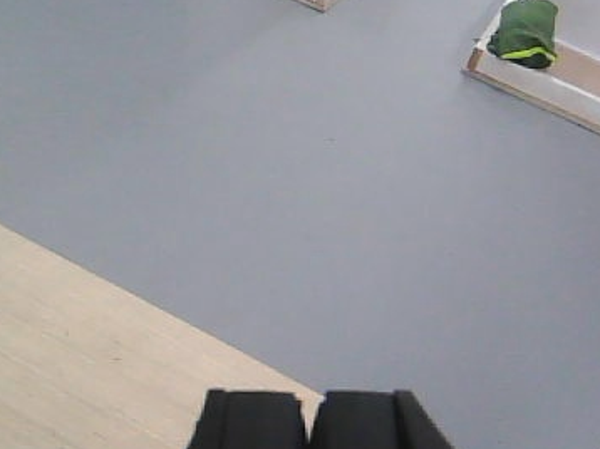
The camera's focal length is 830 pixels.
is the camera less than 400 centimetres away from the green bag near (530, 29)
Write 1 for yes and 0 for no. 1
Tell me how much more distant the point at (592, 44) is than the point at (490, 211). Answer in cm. 96 centimetres
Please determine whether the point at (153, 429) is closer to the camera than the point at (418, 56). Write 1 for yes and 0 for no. 1
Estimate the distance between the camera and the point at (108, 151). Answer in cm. 189 centimetres
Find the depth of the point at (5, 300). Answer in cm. 146 centimetres
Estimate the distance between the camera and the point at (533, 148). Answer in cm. 248 centimetres
